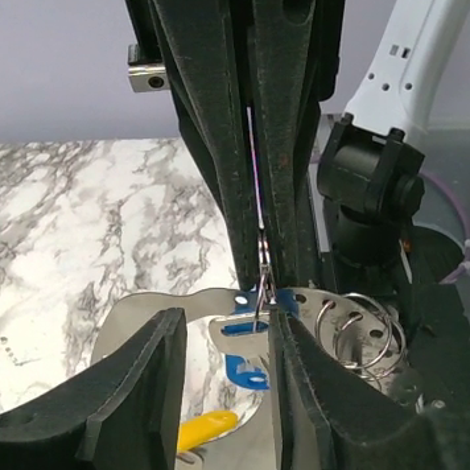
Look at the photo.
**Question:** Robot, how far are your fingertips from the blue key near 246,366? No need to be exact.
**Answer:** around 0.04 m

